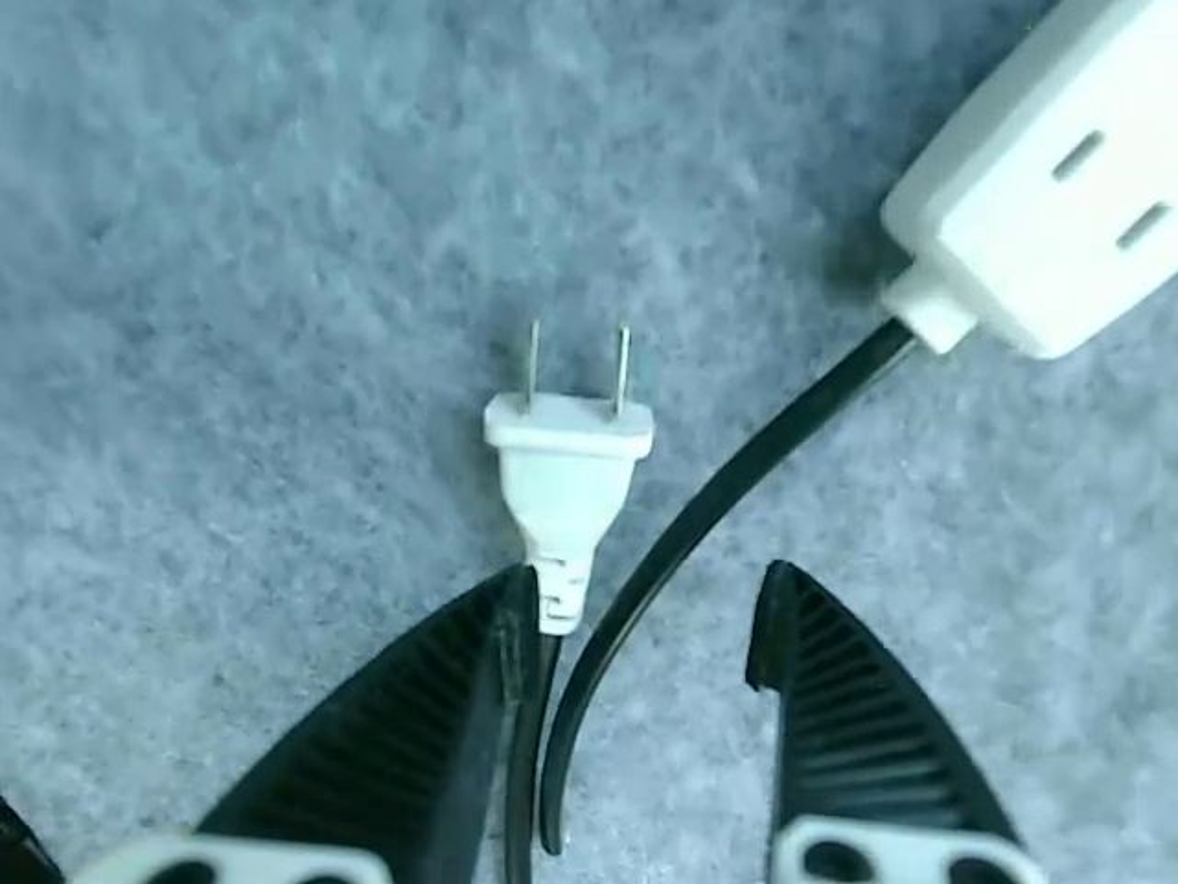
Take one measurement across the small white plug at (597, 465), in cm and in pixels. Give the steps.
Real size ≈ 2.3 cm
Endpoints: (504, 491), (649, 451)
Size in pixels = √((649 - 504)² + (491 - 451)²) = 150 px
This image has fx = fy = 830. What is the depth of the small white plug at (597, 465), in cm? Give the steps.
Distance from the camera = focal length · real size / size in pixels = 830 · 2.3 / 150 = 12.7 cm
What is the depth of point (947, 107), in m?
0.11
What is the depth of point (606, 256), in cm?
11.8
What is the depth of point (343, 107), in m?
0.11
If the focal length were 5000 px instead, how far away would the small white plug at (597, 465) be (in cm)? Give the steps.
Distance from the camera = focal length · real size / size in pixels = 5000 · 2.3 / 150 = 76.7 cm
